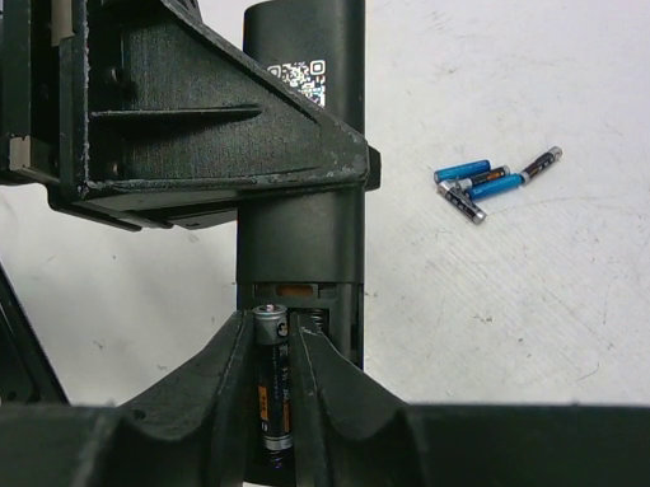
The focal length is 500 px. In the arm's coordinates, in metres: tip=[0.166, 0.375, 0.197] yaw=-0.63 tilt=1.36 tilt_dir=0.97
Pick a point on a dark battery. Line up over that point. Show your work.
Dark battery: pixel (270, 315)
Spot straight below the gripper: (269, 325)
Offset right in the image ~ 0.001 m
Offset up in the image ~ 0.000 m
Image right, in the arm's axes = (cos(yaw), sin(yaw)) = (cos(-0.63), sin(-0.63)) = (0.808, -0.589)
Image up, in the arm's axes = (-sin(yaw), cos(yaw)) = (0.589, 0.808)
Move = offset right * image right + offset up * image up = 0.001 * (0.808, -0.589) + 0.000 * (0.589, 0.808) = (0.001, -0.001) m
New position = tip + move = (0.166, 0.375) + (0.001, -0.001) = (0.167, 0.374) m
Length of the move = sqrt(0.001**2 + (-0.001)**2) = 0.001 m
Already lined up (within 0.02 m)? 0.001 < 0.02, so yes
